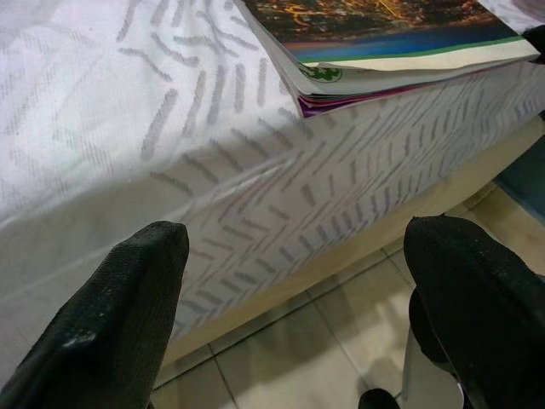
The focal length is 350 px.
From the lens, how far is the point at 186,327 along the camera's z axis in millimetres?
276

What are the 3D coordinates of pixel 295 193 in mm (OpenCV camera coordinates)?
(13, -7, 229)

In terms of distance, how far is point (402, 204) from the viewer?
1.198 feet

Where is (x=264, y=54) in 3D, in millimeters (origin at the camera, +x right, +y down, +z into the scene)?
(-6, -79, 182)

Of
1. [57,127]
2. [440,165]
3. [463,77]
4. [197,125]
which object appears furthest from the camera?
[440,165]

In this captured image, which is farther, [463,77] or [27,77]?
[463,77]

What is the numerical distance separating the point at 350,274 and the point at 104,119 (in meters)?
0.573

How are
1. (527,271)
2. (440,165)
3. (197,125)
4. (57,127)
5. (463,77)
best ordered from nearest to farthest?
(527,271) < (57,127) < (197,125) < (463,77) < (440,165)

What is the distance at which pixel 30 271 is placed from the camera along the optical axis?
0.151m

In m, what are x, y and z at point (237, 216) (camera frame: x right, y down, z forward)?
(-0.023, 0.007, 0.210)

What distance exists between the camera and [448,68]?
0.714 feet

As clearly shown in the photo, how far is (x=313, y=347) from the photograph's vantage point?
1.851ft

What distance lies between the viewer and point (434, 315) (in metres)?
0.084

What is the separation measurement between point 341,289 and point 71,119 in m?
0.563

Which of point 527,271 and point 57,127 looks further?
point 57,127

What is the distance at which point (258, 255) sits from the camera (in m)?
0.259

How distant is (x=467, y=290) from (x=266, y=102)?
13.3 centimetres

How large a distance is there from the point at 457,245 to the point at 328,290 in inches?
22.46

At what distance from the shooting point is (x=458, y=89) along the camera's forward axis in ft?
0.811

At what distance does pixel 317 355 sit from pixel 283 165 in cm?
45.1

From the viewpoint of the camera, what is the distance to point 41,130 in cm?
13.7

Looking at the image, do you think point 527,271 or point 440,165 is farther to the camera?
point 440,165

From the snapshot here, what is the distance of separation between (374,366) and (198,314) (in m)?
0.408
